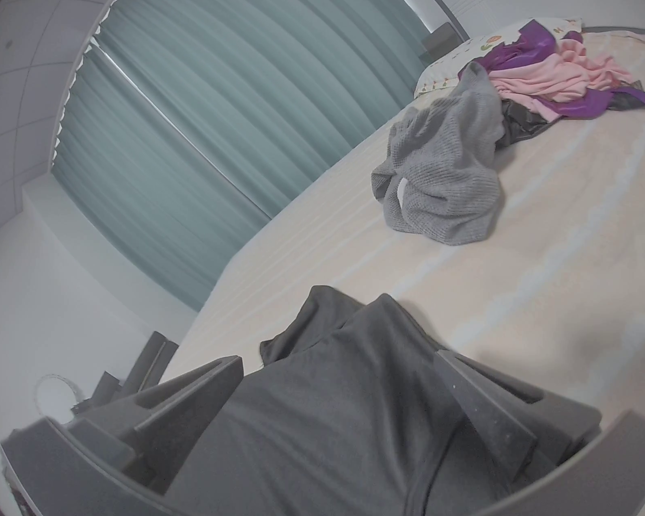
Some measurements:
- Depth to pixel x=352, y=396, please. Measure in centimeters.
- About 14.7 cm.
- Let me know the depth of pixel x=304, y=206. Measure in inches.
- About 33.0 in.
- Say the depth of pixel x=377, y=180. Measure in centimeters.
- About 32.6 cm.
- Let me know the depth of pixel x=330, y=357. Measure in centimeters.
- About 18.9 cm.
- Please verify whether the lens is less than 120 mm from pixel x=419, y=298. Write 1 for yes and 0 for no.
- 0
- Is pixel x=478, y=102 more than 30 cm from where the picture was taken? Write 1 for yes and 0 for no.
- 0
